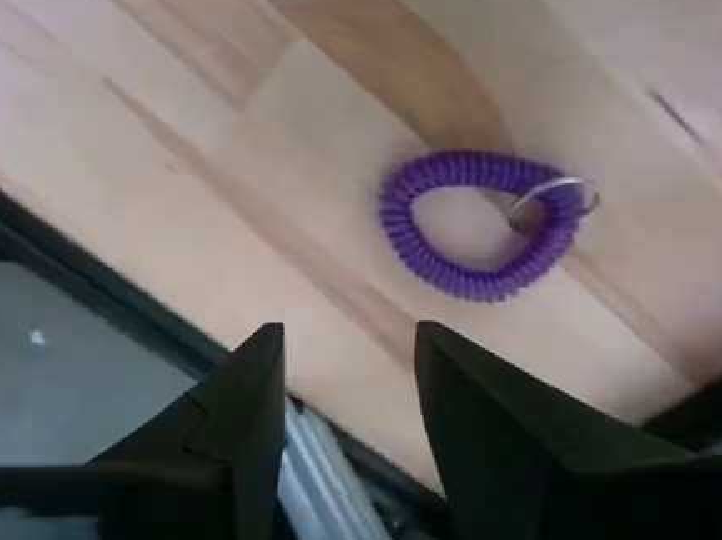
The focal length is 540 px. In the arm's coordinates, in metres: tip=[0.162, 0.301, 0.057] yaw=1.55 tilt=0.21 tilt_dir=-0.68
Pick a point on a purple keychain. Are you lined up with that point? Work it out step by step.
Purple keychain: at (479, 227)
Going straight down, the gripper lands at: (370, 221)
Offset right in the image ≈ 0.031 m
Offset up in the image ≈ 0.001 m
Image right, in the arm's axes = (cos(yaw), sin(yaw)) = (cos(1.55), sin(1.55)) = (0.021, 1.000)
Image up, in the arm's axes = (-sin(yaw), cos(yaw)) = (-1.000, 0.021)
Move = offset right × image right + offset up × image up = 0.031 × (0.021, 1.000) + 0.001 × (-1.000, 0.021) = (0.000, 0.031) m
New position = tip + move = (0.162, 0.301) + (0.000, 0.031) = (0.162, 0.332) m
Length of the move = √(0.000² + 0.031²) = 0.031 m
Lined up (within 0.02 m)? 0.031 ≥ 0.02, so no
